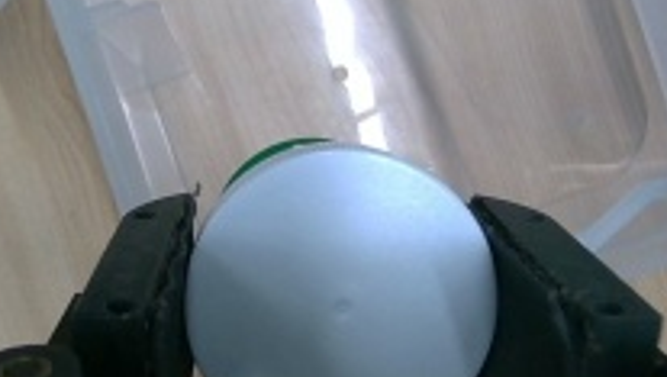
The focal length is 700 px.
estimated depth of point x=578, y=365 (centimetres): 7.3
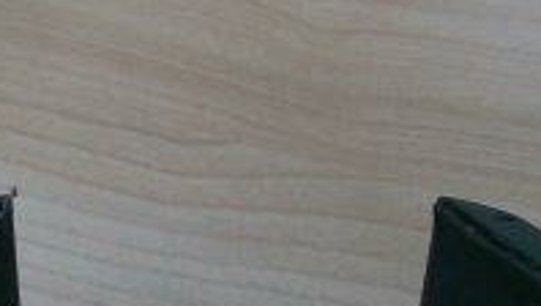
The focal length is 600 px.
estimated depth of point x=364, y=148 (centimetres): 15.9
